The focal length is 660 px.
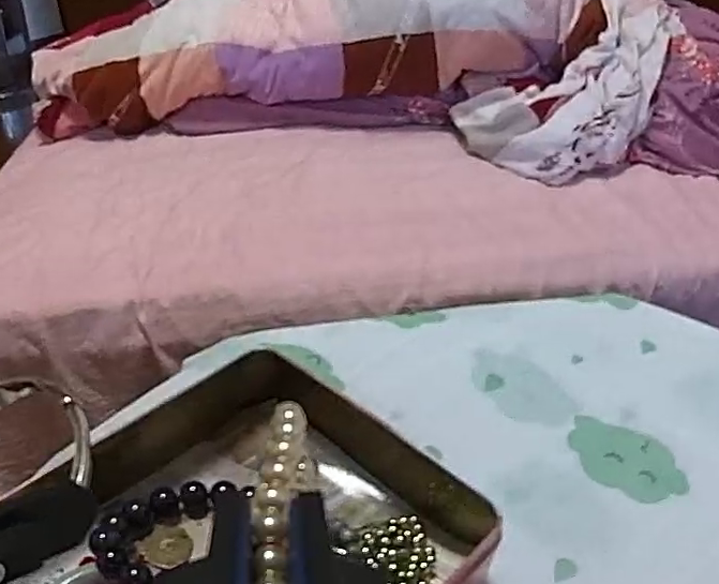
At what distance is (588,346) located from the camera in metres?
0.38

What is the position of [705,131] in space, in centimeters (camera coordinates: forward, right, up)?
(95.4, 57.6, 26.9)

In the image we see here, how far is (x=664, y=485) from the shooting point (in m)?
0.29

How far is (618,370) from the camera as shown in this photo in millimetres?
357

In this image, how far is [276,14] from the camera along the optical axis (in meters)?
1.08

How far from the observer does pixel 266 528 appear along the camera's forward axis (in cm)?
10.7

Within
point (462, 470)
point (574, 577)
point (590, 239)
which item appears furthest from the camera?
point (590, 239)

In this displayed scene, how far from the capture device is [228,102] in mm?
1115

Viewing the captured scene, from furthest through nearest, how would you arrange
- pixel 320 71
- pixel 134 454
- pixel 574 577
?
pixel 320 71
pixel 134 454
pixel 574 577

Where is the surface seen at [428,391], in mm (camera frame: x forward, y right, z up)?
(354, 38, -53)

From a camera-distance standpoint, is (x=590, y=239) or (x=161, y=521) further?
(x=590, y=239)

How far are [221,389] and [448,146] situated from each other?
2.661 ft

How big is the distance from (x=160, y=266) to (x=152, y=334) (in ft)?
0.31

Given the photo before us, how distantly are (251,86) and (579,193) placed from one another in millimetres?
570

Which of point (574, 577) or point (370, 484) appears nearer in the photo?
point (574, 577)

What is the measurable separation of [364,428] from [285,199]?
642mm

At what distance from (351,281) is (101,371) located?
12.16 inches

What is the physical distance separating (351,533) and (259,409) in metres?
0.09

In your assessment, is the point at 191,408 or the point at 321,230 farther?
the point at 321,230

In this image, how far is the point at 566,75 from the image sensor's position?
993 millimetres

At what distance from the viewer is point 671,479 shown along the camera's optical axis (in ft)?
0.97

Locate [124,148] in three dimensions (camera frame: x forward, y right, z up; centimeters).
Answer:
(112.0, -41.7, 26.7)

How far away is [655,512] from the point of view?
280mm
